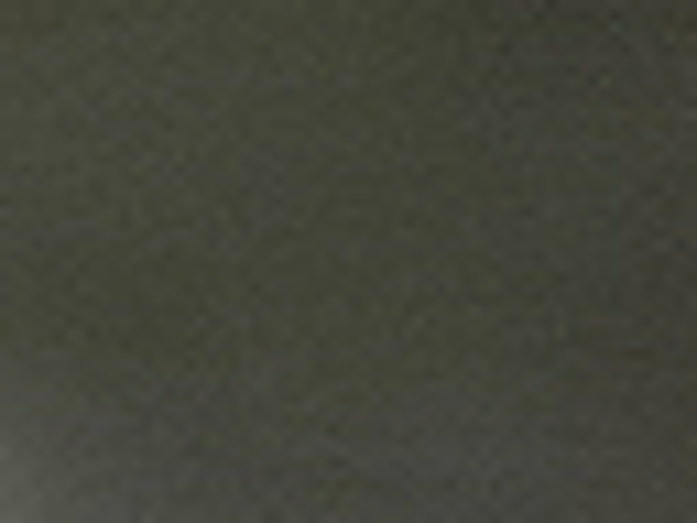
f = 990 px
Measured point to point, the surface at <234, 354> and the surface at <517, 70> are 0.048 m apart.
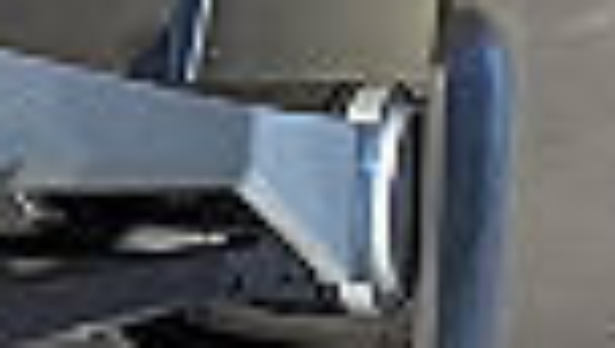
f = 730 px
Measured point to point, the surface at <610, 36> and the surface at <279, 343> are 0.265 m apart.
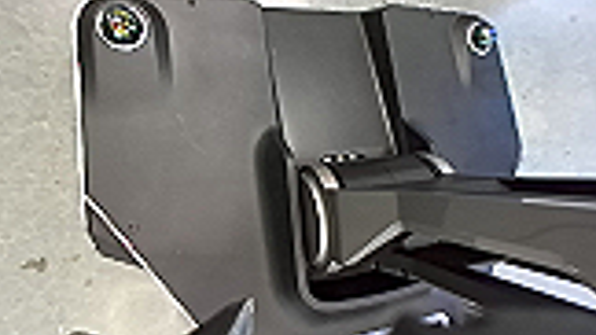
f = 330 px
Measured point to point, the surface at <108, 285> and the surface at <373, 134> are 0.564 m apart.
